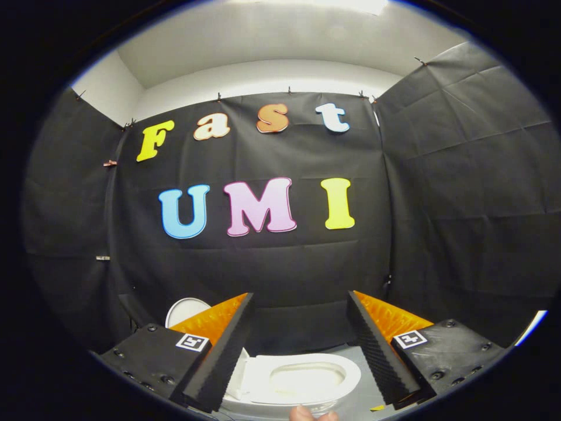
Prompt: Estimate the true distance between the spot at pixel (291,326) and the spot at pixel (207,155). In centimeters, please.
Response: 119.8

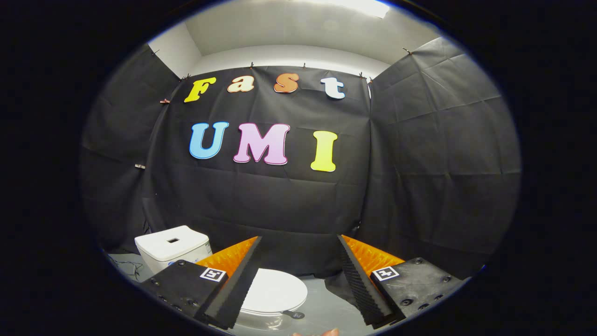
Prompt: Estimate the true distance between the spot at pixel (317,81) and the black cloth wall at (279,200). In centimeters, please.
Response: 108.9

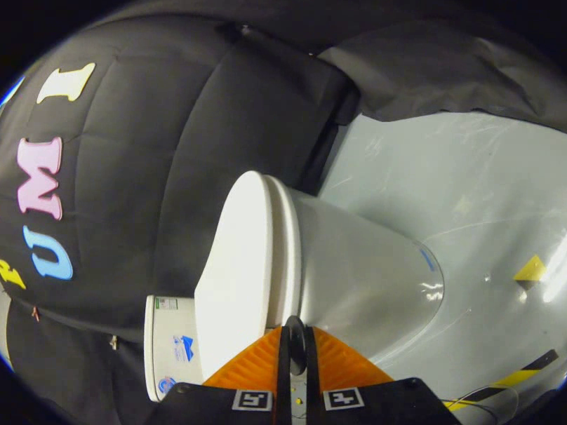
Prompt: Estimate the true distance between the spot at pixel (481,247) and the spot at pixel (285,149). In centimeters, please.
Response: 66.0

